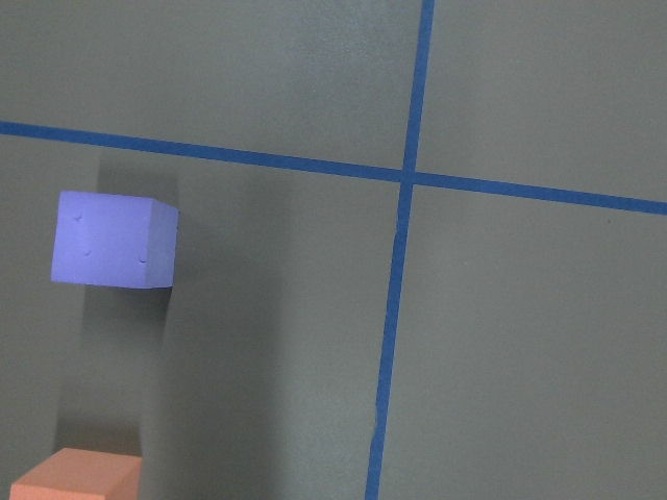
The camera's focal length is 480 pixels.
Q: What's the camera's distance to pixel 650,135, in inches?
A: Somewhere near 15 inches.
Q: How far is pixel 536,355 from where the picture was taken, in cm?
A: The camera is 38 centimeters from pixel 536,355.
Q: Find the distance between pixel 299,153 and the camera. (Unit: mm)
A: Approximately 382 millimeters.
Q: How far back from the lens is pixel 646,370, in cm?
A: Estimated at 39 centimeters.
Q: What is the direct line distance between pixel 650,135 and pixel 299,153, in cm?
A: 29 centimeters
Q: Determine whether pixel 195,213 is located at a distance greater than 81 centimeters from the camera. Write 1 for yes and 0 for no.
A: 0
